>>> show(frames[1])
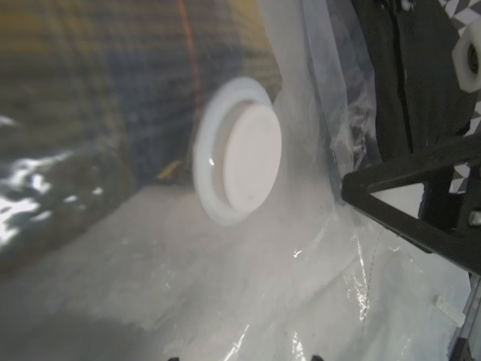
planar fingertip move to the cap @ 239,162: Right: 7 mm / up: 61 mm
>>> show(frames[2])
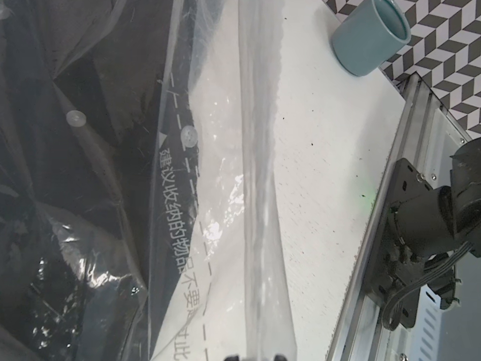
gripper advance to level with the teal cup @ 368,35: 377 mm
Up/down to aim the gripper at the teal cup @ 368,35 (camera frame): Up
